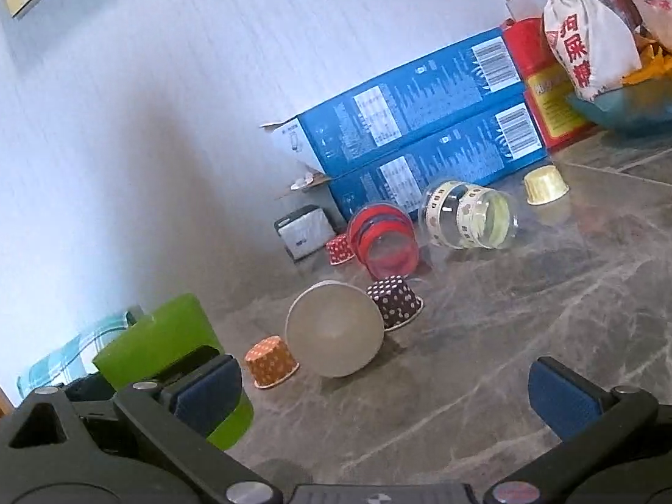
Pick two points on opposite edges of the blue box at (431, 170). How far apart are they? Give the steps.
Real size ≈ 30.4 cm
Edge pixels: (341, 210), (534, 125)
Size in pixels = √((534 - 341)² + (210 - 125)²) = 211 px
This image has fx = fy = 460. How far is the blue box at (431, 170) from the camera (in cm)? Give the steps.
Depth = focal length · real size / size in pixels = 460 · 30.4 / 211 = 66.3 cm
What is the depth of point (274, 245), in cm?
90.5
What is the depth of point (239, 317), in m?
0.611
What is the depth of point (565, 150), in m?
0.607
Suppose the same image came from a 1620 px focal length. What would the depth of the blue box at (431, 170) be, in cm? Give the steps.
Depth = focal length · real size / size in pixels = 1620 · 30.4 / 211 = 233.4 cm
